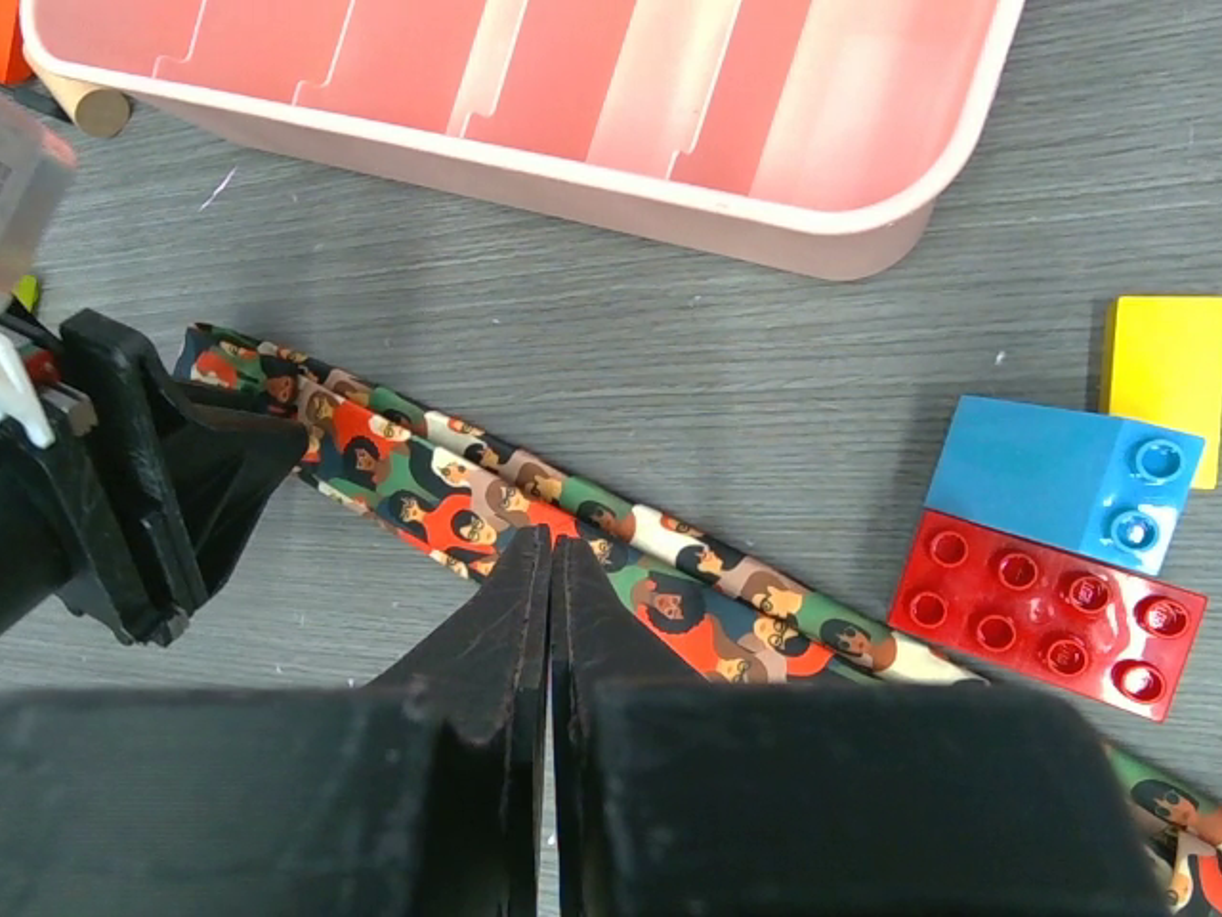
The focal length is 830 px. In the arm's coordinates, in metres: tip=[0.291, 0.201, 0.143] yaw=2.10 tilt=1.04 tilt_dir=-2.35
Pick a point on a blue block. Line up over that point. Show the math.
Blue block: pixel (1070, 478)
Going straight down, the gripper lands at: (707, 550)
Offset right in the picture: about 0.094 m
Offset up in the picture: about 0.018 m
Picture right, in the arm's axes = (cos(yaw), sin(yaw)) = (cos(2.10), sin(2.10)) = (-0.505, 0.863)
Picture up, in the arm's axes = (-sin(yaw), cos(yaw)) = (-0.863, -0.505)
Move = offset right * picture right + offset up * picture up = 0.094 * (-0.505, 0.863) + 0.018 * (-0.863, -0.505) = (-0.063, 0.072) m
Goal = tip + move = (0.291, 0.201) + (-0.063, 0.072) = (0.228, 0.273) m
Length of the move = sqrt((-0.063)^2 + 0.072^2) = 0.096 m
Lined up already (within 0.02 m)? 0.096 >= 0.02, so no
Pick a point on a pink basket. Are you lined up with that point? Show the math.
Pink basket: pixel (749, 128)
Going straight down, the gripper lands at: (707, 550)
Offset right in the picture: about 0.016 m
Offset up in the picture: about 0.133 m
Picture right, in the arm's axes = (cos(yaw), sin(yaw)) = (cos(2.10), sin(2.10)) = (-0.505, 0.863)
Picture up, in the arm's axes = (-sin(yaw), cos(yaw)) = (-0.863, -0.505)
Move = offset right * picture right + offset up * picture up = 0.016 * (-0.505, 0.863) + 0.133 * (-0.863, -0.505) = (-0.123, -0.053) m
Goal = tip + move = (0.291, 0.201) + (-0.123, -0.053) = (0.168, 0.148) m
Length of the move = sqrt((-0.123)^2 + (-0.053)^2) = 0.134 m
Lined up (within 0.02 m)? 0.134 >= 0.02, so no
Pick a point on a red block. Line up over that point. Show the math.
Red block: pixel (1009, 600)
Going straight down, the gripper lands at: (707, 550)
Offset right in the picture: about 0.082 m
Offset up in the picture: about -0.011 m
Picture right, in the arm's axes = (cos(yaw), sin(yaw)) = (cos(2.10), sin(2.10)) = (-0.505, 0.863)
Picture up, in the arm's axes = (-sin(yaw), cos(yaw)) = (-0.863, -0.505)
Move = offset right * picture right + offset up * picture up = 0.082 * (-0.505, 0.863) + (-0.011) * (-0.863, -0.505) = (-0.032, 0.076) m
Goal = tip + move = (0.291, 0.201) + (-0.032, 0.076) = (0.259, 0.277) m
Length of the move = sqrt((-0.032)^2 + 0.076^2) = 0.082 m
Lined up already (within 0.02 m)? 0.082 >= 0.02, so no
